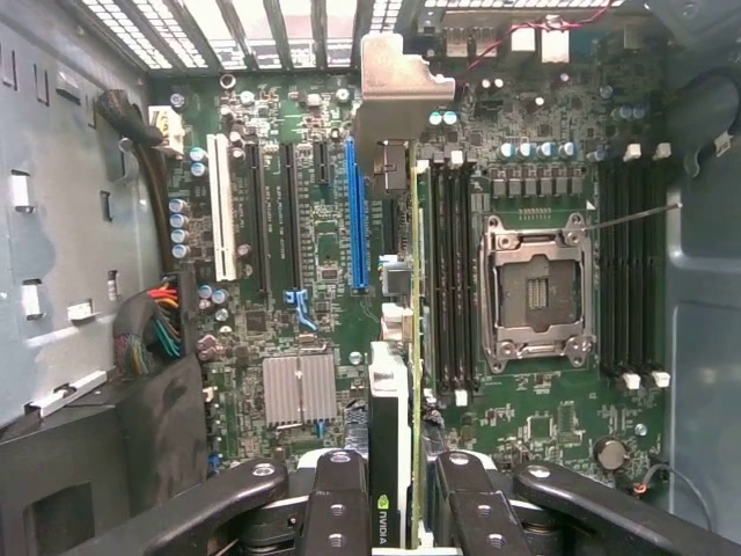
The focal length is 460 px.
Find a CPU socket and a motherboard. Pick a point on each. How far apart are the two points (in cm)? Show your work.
CPU socket: pixel (536, 294), depth ≈ 29.8 cm
Motherboard: pixel (541, 317), depth ≈ 29.9 cm
Offset across the image ≈ 1.6 cm
Depth offset = 29.9 - 29.8 = 0.1 cm
Distance = √(offset across the image² + depth offset²) = √(1.6² + 0.1²) = 1.6 cm
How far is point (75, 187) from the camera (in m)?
0.194
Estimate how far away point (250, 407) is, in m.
0.290
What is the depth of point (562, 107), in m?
0.292
